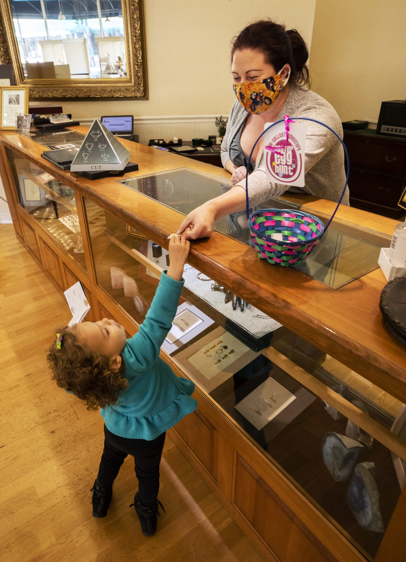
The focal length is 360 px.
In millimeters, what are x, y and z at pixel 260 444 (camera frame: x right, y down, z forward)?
(182, 518, 1145)

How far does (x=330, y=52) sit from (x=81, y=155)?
4167 mm

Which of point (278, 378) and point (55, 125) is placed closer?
point (278, 378)

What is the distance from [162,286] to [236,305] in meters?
0.44

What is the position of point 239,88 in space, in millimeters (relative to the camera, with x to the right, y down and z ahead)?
(123, -651, 1217)

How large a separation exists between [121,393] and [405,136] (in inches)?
151

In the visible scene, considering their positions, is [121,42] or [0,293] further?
[121,42]

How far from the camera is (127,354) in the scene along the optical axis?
3.33 feet

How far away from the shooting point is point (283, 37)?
1.17 meters

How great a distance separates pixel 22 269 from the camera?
3.13 meters

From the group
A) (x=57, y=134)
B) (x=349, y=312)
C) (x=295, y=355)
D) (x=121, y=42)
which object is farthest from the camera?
(x=121, y=42)

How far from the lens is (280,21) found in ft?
11.0

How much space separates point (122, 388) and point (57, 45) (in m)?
3.58

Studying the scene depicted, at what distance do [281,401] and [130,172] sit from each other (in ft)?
3.85

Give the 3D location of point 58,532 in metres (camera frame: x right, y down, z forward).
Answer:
(-0.56, 0.97, 1.39)

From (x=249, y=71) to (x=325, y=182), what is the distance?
18.4 inches

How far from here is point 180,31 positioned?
3402 millimetres

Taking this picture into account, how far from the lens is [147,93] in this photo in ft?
12.0

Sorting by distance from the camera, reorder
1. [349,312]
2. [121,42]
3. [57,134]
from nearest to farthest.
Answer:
[349,312]
[57,134]
[121,42]

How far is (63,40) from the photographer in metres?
3.31

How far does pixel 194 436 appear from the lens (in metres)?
1.50

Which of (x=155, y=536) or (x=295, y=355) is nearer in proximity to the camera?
(x=295, y=355)

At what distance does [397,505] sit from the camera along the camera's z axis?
0.69 metres
